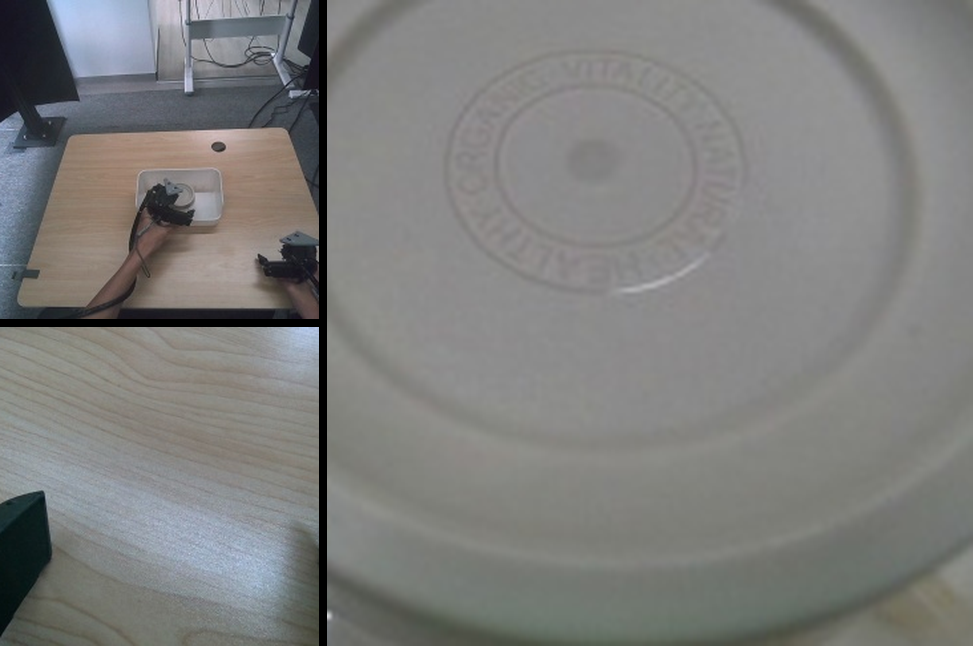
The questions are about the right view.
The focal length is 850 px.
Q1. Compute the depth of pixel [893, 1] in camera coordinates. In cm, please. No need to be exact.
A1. 8 cm

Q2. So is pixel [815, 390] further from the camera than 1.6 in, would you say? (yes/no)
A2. yes

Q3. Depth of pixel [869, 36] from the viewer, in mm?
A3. 75 mm

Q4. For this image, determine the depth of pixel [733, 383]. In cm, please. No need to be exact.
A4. 6 cm

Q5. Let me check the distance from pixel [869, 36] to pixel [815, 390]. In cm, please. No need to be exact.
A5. 3 cm

